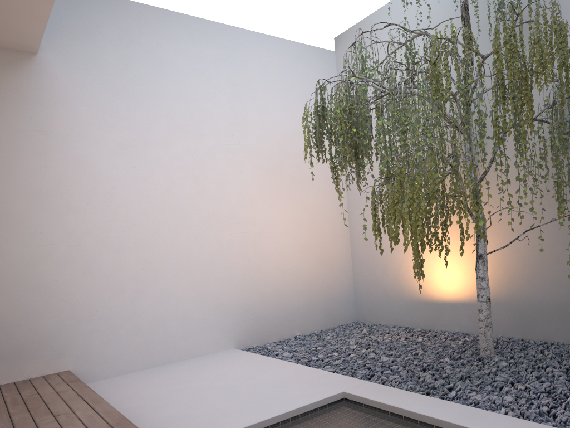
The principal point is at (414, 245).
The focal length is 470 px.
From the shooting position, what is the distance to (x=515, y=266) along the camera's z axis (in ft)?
13.0

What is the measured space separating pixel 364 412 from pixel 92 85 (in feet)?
11.5

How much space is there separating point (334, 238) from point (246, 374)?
7.19ft

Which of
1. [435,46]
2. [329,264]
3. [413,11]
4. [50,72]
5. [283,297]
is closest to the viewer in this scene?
[435,46]

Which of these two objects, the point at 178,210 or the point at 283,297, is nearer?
the point at 178,210

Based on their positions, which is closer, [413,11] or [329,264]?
[413,11]

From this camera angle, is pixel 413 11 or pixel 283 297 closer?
pixel 413 11

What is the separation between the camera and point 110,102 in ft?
12.9

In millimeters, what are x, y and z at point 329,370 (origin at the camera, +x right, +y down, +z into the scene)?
(-635, 928, 3491)

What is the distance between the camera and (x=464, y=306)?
4378 mm

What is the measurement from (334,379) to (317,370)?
343 mm

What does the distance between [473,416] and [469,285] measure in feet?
6.78

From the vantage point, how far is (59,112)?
3690 mm

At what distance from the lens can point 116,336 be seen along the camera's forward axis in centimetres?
389

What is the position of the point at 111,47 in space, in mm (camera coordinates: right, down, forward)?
(-2610, -1671, 3953)

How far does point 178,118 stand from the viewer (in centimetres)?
430

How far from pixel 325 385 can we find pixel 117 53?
3367 millimetres

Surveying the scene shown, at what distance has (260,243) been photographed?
4.80m

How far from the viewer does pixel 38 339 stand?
3.54m

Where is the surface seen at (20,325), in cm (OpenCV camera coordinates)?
(-293, 59, 347)

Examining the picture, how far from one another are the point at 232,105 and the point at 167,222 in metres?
1.33

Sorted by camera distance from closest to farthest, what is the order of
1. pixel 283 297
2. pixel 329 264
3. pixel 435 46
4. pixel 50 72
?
1. pixel 435 46
2. pixel 50 72
3. pixel 283 297
4. pixel 329 264

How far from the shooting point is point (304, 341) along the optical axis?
471cm
